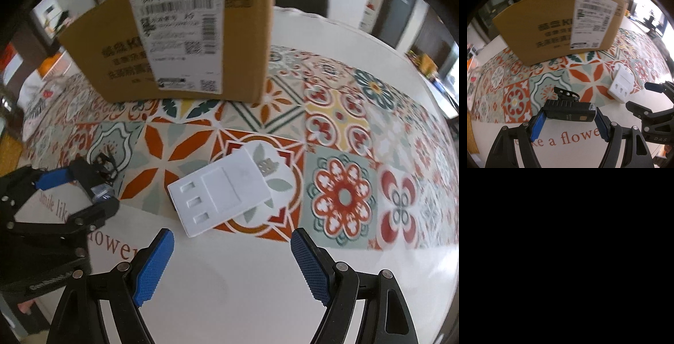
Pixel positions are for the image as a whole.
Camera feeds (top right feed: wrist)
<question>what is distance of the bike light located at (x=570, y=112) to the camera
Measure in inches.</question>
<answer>3.7 in</answer>
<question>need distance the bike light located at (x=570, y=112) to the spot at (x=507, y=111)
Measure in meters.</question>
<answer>0.171 m</answer>
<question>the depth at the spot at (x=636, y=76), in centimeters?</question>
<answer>16.3 cm</answer>
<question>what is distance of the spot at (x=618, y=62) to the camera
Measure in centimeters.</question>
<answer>17.8 cm</answer>
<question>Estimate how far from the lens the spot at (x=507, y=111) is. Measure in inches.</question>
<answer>5.8 in</answer>
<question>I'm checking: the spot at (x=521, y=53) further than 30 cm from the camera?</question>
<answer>No</answer>
